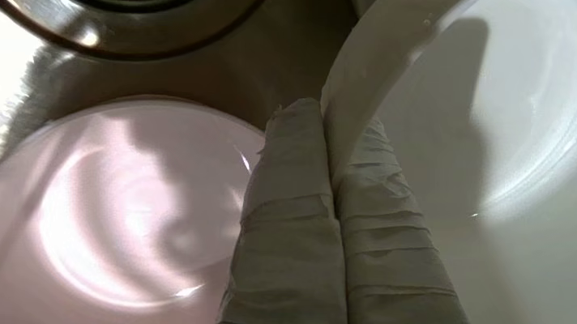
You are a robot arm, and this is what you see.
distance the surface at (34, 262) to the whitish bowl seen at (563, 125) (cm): 20.5
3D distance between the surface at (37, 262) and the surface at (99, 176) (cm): 4.3
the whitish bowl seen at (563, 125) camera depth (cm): 18.5
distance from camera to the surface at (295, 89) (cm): 22.5
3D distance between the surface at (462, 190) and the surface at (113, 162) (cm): 13.2
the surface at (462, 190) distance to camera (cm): 19.7
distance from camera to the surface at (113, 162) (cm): 19.9
